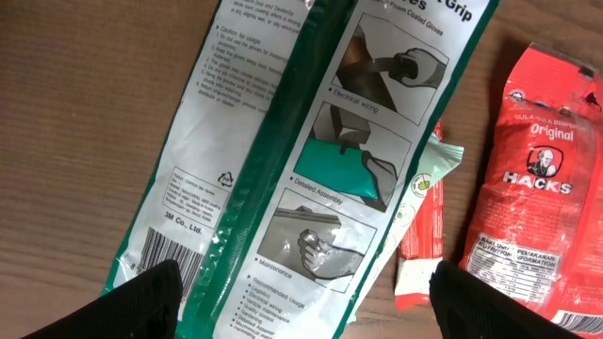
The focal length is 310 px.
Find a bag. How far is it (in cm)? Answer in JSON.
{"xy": [270, 232], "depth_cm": 15.3}
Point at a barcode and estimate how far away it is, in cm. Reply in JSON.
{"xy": [162, 250], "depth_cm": 16.3}
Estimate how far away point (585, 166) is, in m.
0.162
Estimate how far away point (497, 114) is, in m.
0.190
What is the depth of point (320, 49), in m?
0.146
